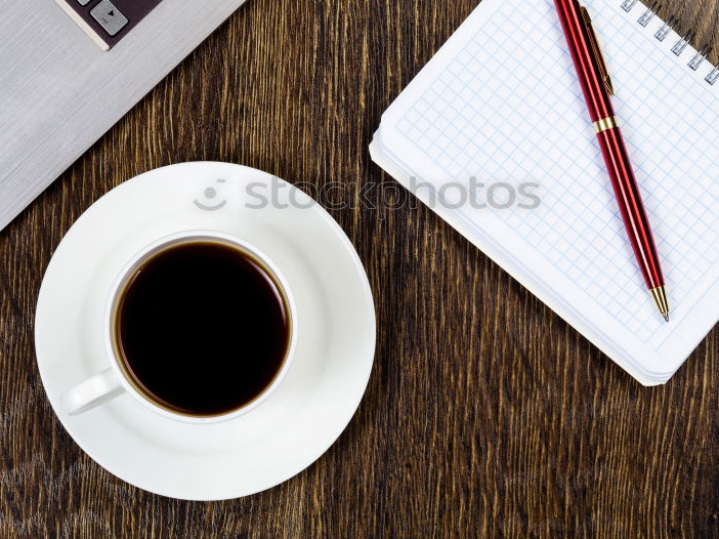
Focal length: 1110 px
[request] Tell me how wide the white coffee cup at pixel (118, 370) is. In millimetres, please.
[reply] 65 millimetres
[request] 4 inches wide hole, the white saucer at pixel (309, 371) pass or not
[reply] no
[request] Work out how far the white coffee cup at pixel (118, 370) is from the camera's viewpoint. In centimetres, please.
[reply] 39.4 centimetres
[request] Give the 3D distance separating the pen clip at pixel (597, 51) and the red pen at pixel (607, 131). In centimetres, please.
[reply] 3.2 centimetres
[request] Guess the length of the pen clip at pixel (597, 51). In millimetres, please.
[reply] 37 millimetres
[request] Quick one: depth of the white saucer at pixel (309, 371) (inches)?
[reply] 16.9 inches
